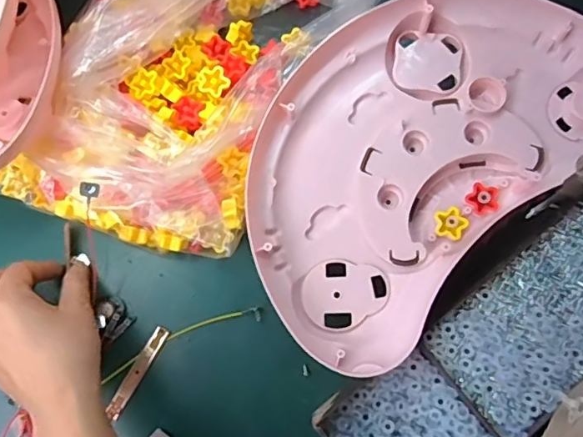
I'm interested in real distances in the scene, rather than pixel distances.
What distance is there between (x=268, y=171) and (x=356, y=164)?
7.2cm

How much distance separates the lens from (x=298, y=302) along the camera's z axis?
16.03 inches

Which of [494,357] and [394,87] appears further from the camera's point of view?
[394,87]

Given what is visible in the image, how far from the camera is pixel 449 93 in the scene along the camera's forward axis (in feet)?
1.458

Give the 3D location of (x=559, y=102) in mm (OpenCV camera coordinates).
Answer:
(222, -96, 442)

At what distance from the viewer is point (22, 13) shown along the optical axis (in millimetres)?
474

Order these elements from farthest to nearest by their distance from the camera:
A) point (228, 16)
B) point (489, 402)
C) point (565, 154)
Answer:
point (228, 16) → point (565, 154) → point (489, 402)

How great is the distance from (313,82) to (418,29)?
0.360 ft

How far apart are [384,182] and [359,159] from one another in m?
0.028

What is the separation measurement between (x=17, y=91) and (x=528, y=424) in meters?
0.473

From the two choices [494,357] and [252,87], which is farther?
[252,87]

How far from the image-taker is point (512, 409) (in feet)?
1.262

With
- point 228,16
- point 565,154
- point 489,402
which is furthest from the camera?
point 228,16

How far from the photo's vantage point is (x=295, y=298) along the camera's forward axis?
406mm

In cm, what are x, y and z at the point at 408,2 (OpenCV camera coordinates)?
(9.6, -17.8, 44.0)

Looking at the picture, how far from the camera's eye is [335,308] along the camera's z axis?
41.0 cm

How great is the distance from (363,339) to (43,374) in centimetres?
21.9

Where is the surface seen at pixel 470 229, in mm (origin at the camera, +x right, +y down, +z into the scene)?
(145, 9, 432)

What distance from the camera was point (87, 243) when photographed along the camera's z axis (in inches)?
18.30

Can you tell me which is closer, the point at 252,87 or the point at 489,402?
the point at 489,402

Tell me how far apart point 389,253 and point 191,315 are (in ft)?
0.558

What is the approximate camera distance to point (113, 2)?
440 mm

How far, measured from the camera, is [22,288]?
15.31 inches
